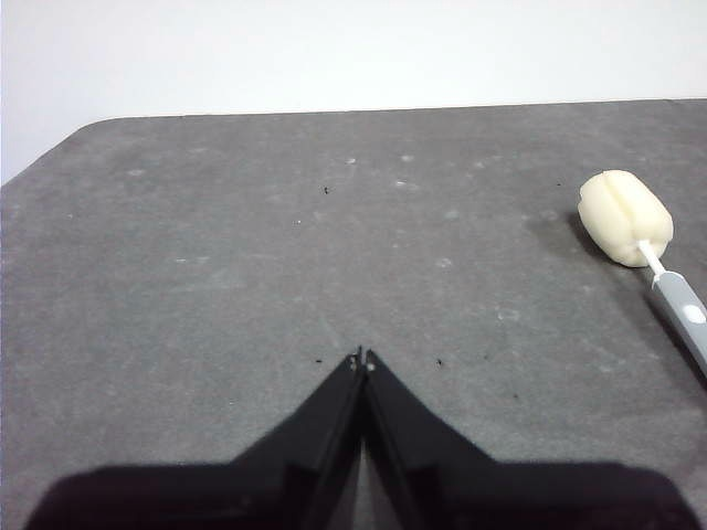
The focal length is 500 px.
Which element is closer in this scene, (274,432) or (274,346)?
(274,432)

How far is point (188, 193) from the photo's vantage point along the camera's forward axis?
0.500m

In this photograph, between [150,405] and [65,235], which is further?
[65,235]

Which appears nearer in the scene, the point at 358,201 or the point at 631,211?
the point at 631,211

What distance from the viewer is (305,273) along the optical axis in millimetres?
380

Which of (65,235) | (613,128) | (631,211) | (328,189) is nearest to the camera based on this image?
(631,211)

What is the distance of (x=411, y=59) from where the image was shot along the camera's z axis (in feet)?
2.273

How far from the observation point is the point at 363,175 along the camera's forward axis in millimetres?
536

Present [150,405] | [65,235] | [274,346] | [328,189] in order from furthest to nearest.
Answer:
1. [328,189]
2. [65,235]
3. [274,346]
4. [150,405]

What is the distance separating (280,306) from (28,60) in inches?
23.11

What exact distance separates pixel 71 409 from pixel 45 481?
1.76 inches

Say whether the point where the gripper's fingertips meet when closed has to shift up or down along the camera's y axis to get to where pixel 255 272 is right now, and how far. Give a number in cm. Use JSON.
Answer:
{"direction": "up", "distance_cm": 2.5}

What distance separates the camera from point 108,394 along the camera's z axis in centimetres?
28.0

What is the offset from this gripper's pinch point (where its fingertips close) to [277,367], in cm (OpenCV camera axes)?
(-5.1, 3.0, 17.3)

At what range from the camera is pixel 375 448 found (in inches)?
4.04

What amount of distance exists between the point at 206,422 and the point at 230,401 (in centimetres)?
1.7

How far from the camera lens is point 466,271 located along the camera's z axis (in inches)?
14.90

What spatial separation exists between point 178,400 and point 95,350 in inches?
2.97

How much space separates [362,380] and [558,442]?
0.588 ft

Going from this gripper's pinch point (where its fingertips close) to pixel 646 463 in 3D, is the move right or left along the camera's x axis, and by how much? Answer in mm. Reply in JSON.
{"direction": "right", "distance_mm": 133}

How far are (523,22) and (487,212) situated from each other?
1.200 ft

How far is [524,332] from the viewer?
31.8cm

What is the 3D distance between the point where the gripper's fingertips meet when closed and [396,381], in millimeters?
17

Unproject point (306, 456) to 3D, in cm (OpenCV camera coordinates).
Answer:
(-0.9, 3.0, 8.0)

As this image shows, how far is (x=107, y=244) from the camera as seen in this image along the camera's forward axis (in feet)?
1.375

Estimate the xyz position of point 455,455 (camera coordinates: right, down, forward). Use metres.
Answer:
(0.015, 0.030, 0.080)

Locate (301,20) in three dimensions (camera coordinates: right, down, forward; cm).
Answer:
(-8.0, -32.1, 65.9)
